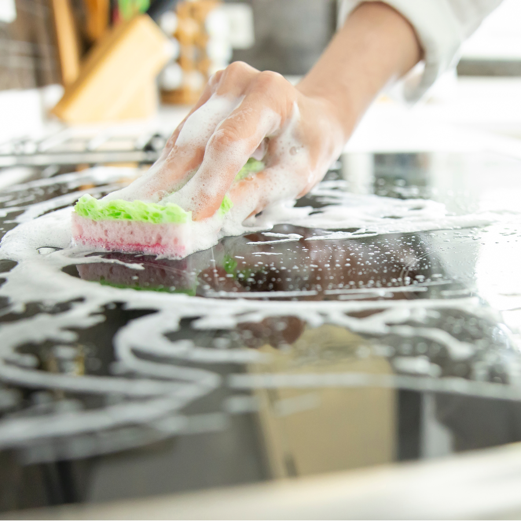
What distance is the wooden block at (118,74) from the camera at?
1239 millimeters
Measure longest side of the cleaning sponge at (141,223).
111 millimeters
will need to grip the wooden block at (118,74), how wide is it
125 millimeters
